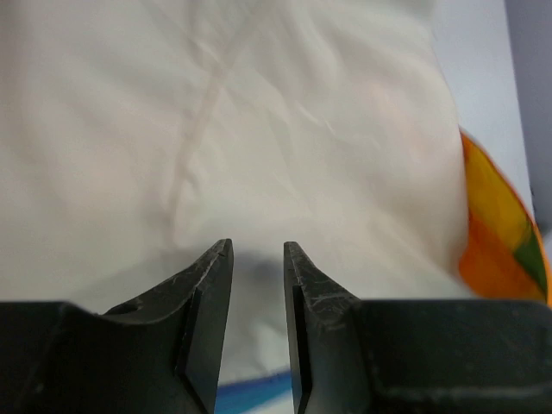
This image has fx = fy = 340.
ok so the surface at (435, 15) and the surface at (249, 40), which one is further away from the camera in this shot
Answer:
From the camera's viewpoint, the farther of the surface at (435, 15) and the surface at (249, 40) is the surface at (435, 15).
Would you say the surface at (109, 184) is behind the surface at (324, 147), depth-wise, from the camera's view? Answer yes or no.
Answer:
no
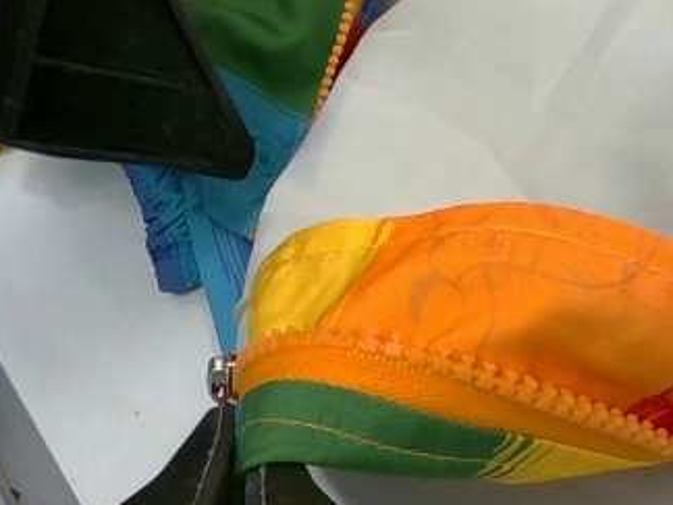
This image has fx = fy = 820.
ok so the surface at (127, 227) and the surface at (231, 296), which one is further away from the camera in this shot
Answer:
From the camera's viewpoint, the farther of the surface at (127, 227) and the surface at (231, 296) is the surface at (127, 227).
Would you say the surface at (563, 107) is behind the surface at (509, 302), depth-wise, from the camera's view? Answer yes or no.
Answer:
yes
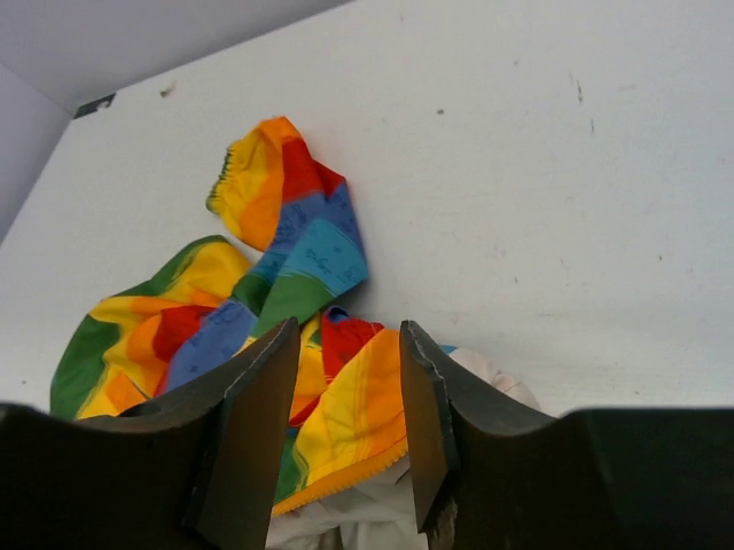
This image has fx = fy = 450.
ok so the surface at (348, 128) and the surface at (693, 36), which one is further away from the camera in this shot
Answer:
From the camera's viewpoint, the farther of the surface at (348, 128) and the surface at (693, 36) is the surface at (348, 128).
Would you say the surface at (603, 291) is behind the surface at (291, 140), depth-wise, from the camera's view? Answer yes or no.
Answer:
no
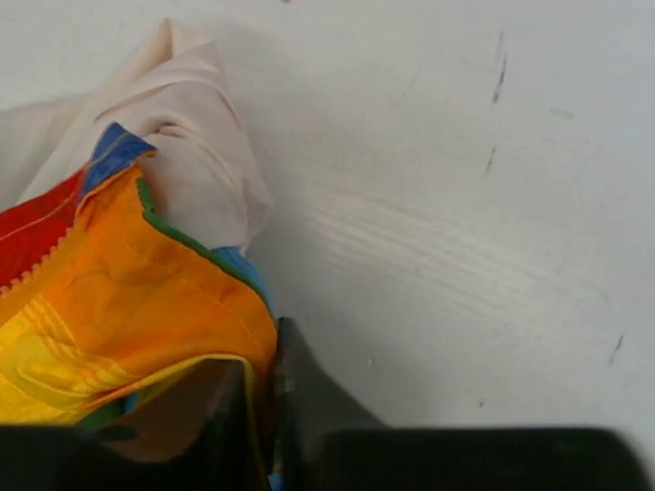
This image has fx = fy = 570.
ok so the surface at (429, 121) and the surface at (173, 370), which one is further away from the camera in this shot
Answer:
From the camera's viewpoint, the farther of the surface at (429, 121) and the surface at (173, 370) is the surface at (429, 121).
Would you say the surface at (117, 160) is behind the surface at (580, 460), depth-wise, from the camera's view? Answer yes or no.
Answer:
yes
